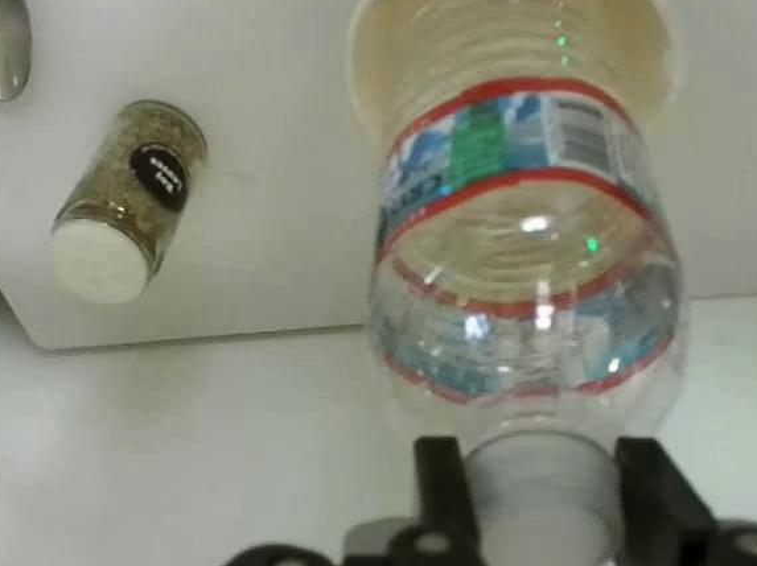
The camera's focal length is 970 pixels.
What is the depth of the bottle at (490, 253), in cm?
19.0
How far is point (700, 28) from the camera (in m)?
0.357
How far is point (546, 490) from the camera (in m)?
0.157
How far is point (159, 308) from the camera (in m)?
0.512
